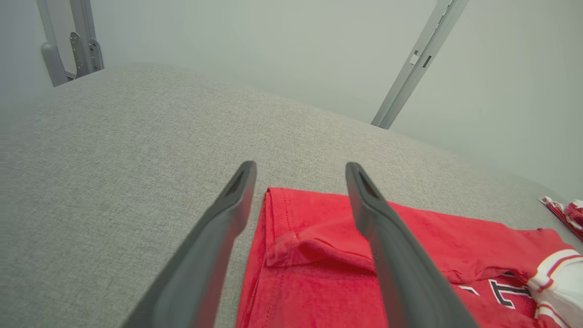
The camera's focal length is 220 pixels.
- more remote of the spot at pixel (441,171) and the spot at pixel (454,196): spot at pixel (441,171)
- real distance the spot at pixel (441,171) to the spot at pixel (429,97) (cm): 44.6
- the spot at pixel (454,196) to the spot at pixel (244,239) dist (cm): 30.8
